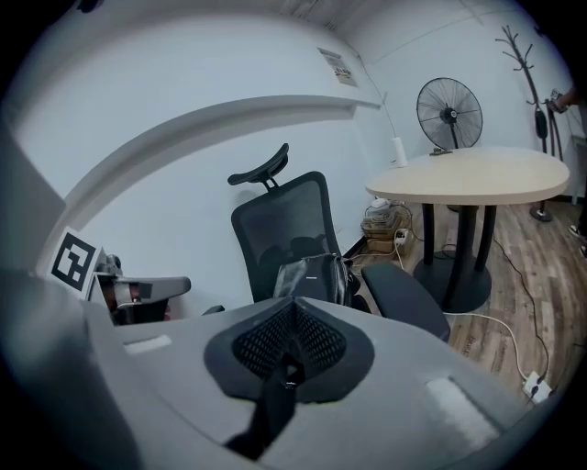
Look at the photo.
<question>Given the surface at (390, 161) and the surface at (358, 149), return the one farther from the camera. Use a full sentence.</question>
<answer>Comparing the surface at (358, 149) and the surface at (390, 161), the more distant object is the surface at (390, 161).</answer>
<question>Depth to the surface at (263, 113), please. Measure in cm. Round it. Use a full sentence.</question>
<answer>The depth at the surface at (263, 113) is 82 cm.</answer>
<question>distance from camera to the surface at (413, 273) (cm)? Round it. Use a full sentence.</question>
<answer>By my estimate, the surface at (413, 273) is 85 cm from the camera.</answer>
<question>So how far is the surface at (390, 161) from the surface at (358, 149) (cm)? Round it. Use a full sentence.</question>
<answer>distance from the surface at (390, 161) to the surface at (358, 149) is roughly 67 cm</answer>
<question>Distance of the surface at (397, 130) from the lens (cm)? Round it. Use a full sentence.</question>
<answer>Looking through the camera, the surface at (397, 130) is about 138 cm away.</answer>
